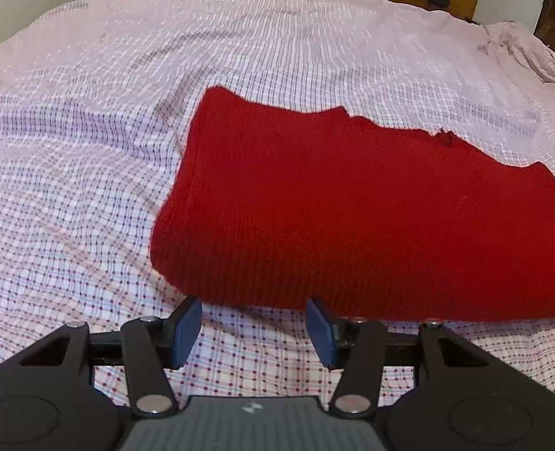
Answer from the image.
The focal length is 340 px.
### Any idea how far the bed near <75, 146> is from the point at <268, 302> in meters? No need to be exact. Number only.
0.24

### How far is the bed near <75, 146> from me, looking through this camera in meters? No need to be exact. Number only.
0.27

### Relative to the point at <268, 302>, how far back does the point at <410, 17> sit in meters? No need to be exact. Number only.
0.74

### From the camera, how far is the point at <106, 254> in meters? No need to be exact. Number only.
0.20

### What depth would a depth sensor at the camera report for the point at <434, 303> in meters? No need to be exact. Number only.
0.19

